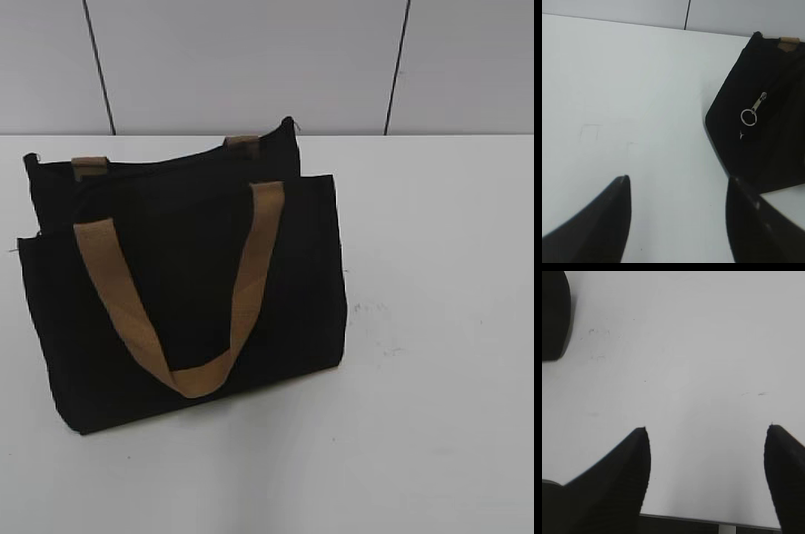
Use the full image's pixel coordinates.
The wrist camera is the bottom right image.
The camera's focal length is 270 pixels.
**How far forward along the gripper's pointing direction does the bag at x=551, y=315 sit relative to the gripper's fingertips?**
Counting only the direction the gripper points, the bag at x=551, y=315 is ahead of the jaw tips by 27 centimeters.

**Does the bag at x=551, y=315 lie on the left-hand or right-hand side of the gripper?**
With respect to the fingers, the bag at x=551, y=315 is located on the left.

